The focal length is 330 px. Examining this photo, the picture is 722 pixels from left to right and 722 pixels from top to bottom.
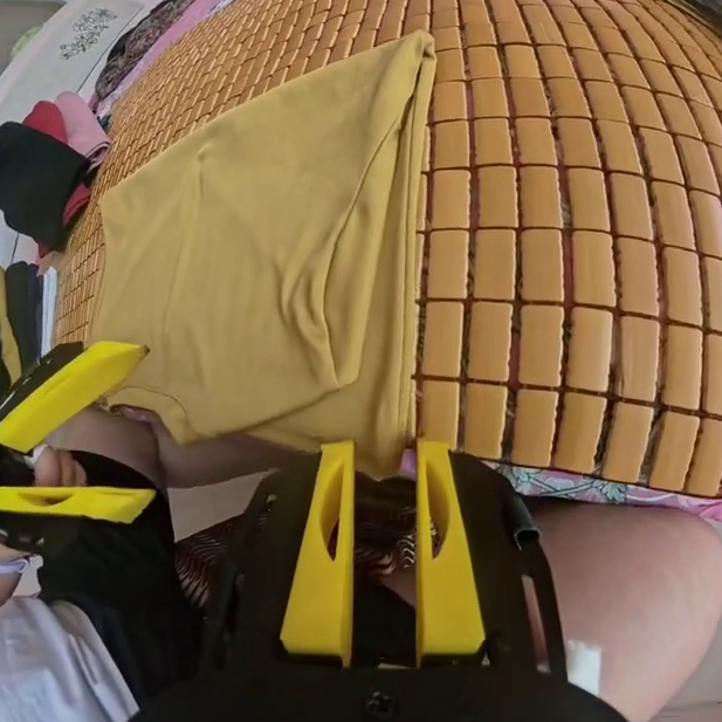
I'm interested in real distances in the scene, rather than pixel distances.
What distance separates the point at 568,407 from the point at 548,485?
0.053m

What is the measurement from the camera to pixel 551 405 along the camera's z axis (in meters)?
0.132

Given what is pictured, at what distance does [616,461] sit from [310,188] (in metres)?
0.236

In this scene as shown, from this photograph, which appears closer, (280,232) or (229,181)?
(280,232)

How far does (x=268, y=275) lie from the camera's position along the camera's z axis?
21.8cm

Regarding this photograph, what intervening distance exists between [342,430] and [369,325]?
61mm

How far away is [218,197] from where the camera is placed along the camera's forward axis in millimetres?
259

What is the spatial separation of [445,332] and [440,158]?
0.103 m

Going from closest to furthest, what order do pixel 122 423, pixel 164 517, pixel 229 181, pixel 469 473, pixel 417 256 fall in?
pixel 469 473 < pixel 417 256 < pixel 229 181 < pixel 164 517 < pixel 122 423

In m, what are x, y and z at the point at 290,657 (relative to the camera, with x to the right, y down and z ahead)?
(-0.015, 0.055, 0.045)

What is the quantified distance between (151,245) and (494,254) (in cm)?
33.6

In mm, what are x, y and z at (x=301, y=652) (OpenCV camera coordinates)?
(-13, 54, 45)

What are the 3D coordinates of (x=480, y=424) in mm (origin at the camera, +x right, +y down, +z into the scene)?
(57, 29, 148)

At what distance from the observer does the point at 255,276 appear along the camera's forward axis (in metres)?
0.224

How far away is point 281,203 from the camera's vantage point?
22.1cm

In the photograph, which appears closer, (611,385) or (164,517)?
(611,385)

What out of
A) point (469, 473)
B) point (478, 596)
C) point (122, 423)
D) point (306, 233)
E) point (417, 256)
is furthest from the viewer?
point (122, 423)

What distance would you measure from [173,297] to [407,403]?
0.235 metres

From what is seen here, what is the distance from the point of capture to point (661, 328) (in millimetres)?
112

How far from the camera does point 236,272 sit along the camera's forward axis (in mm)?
234

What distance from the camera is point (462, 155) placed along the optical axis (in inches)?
6.46

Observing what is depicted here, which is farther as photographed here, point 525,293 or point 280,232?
point 280,232

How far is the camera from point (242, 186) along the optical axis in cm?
24.5
